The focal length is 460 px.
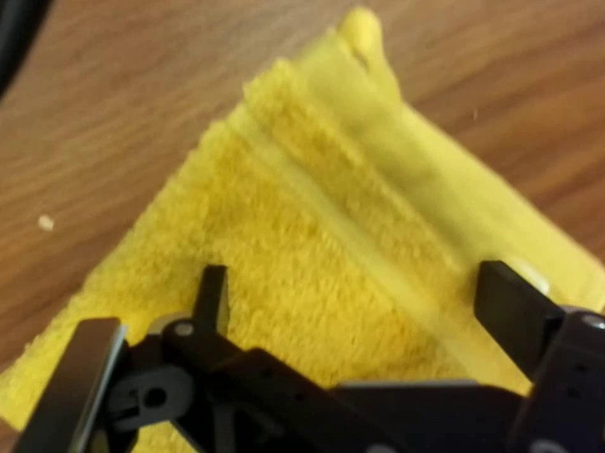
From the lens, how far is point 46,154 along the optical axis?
6.62 inches

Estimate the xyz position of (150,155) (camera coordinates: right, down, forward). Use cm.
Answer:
(-5.8, -2.7, 17.5)

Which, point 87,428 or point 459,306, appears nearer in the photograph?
point 87,428

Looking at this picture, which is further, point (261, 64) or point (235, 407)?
point (261, 64)

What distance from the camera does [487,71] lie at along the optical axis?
0.20 meters

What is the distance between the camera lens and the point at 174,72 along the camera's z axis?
174 mm

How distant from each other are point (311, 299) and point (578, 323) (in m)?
0.08

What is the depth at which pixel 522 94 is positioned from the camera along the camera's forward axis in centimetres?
20.0

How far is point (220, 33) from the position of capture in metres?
0.18

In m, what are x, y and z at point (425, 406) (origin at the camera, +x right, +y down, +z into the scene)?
(0.024, 0.035, 0.091)

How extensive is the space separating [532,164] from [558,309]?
92 millimetres

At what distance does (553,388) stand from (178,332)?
79 millimetres

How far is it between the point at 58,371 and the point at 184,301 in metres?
0.07

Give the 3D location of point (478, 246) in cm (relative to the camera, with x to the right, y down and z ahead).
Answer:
(6.2, 0.7, 16.7)

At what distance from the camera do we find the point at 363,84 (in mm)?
164

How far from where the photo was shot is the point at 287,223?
0.538 feet

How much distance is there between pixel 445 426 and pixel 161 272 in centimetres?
10.7

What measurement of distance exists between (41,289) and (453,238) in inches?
6.11

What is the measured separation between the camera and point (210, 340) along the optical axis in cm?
10.8

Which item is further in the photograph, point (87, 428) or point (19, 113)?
point (19, 113)

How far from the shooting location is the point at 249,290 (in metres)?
0.16
